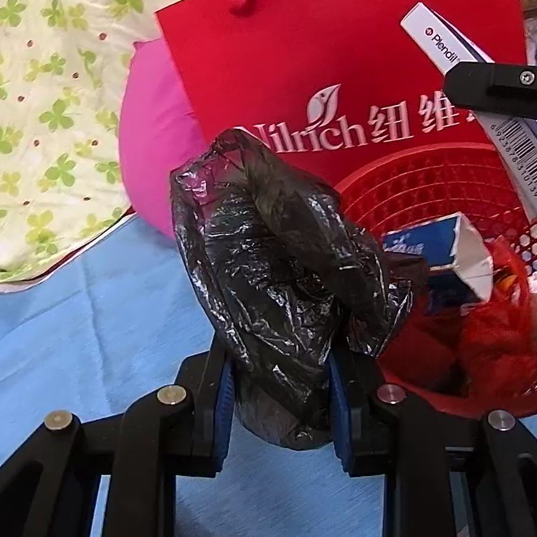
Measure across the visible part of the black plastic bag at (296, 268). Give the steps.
True size ≈ 4.4 cm
Edge pixels: (216, 334), (351, 223)
Size in the image = √((351 − 216)² + (334 − 223)²) = 175 px
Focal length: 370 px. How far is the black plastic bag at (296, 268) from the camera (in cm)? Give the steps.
Distance = focal length × true size ÷ size in the image = 370 × 4.4 ÷ 175 = 9.3 cm
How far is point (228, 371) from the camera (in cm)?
8.9
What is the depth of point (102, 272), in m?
0.633
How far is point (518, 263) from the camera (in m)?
0.236
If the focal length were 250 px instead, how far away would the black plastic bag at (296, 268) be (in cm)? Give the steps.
Distance = focal length × true size ÷ size in the image = 250 × 4.4 ÷ 175 = 6.3 cm
